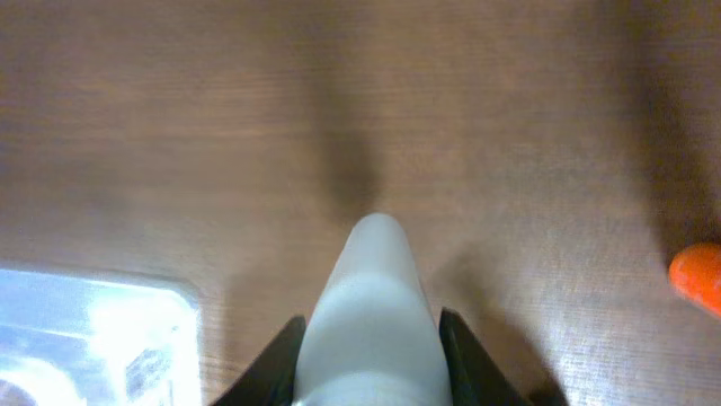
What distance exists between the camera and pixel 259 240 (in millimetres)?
222

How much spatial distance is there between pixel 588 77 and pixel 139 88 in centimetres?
24.6

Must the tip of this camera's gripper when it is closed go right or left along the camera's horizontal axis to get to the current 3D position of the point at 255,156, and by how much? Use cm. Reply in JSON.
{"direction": "left", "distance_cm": 5.9}

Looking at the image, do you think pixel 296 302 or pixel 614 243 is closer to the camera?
pixel 614 243

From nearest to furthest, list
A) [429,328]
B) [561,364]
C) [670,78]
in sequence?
[429,328]
[670,78]
[561,364]

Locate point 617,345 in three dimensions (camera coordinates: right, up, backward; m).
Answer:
(0.138, -0.076, -0.192)

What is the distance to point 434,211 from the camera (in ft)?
0.650

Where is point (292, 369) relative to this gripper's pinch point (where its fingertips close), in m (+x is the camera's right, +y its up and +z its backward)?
(-0.013, 0.001, 0.022)

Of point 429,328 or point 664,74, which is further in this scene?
point 664,74

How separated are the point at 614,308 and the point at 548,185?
74 mm

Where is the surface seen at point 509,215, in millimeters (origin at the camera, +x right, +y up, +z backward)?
(80, -7, -191)

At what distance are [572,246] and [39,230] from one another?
13.43 inches

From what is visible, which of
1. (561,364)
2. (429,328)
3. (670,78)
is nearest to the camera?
(429,328)

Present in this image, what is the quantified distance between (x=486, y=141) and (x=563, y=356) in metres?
0.126

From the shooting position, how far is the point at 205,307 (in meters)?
0.238

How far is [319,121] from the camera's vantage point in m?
0.201

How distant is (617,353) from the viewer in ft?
0.633

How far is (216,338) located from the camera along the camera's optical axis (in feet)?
0.792

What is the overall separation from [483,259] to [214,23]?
0.649 feet

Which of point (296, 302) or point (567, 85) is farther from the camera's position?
point (296, 302)

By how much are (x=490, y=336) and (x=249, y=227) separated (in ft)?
0.504

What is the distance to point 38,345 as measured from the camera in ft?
0.904

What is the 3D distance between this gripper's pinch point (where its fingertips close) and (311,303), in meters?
0.134

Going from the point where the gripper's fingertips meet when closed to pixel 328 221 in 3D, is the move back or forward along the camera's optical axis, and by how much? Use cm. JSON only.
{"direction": "forward", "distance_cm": 11.6}

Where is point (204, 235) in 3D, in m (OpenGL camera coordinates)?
(-0.096, -0.021, -0.228)

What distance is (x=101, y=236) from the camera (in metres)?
0.244

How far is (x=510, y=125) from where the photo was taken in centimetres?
18.3
